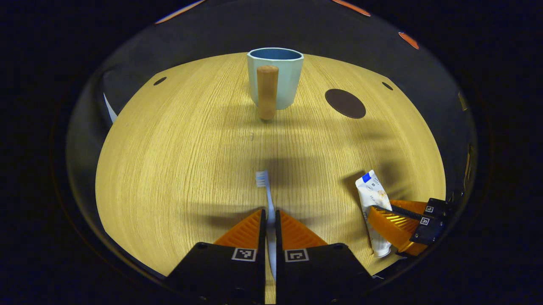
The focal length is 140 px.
Which one is closer up, the spot at 180,107 or the spot at 189,175?
A. the spot at 189,175
B. the spot at 180,107
=> A
Which one is closer up, the spot at 197,117 or the spot at 333,237?
A. the spot at 197,117
B. the spot at 333,237
=> B
Which one is closer up, the spot at 183,81 or the spot at 319,178?
A. the spot at 183,81
B. the spot at 319,178
=> B
Guess how far the spot at 251,102 is from the lens.
A. 99 millimeters
B. 206 millimeters
C. 48 millimeters
=> B
How far apart are the spot at 333,237 and the spot at 183,81 in real space, point to point?
A. 249 millimeters
B. 469 millimeters
C. 885 millimeters
D. 132 millimeters
=> B
